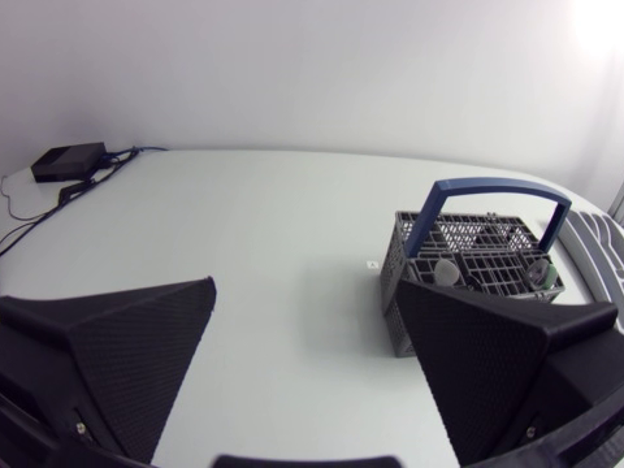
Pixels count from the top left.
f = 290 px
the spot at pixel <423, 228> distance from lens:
0.311 m
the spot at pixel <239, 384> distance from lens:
0.292 m
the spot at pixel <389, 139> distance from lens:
0.729 m
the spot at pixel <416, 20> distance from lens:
0.559 m
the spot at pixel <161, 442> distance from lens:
0.198 m
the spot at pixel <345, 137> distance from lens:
0.725 m
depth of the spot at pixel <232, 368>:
0.314 m
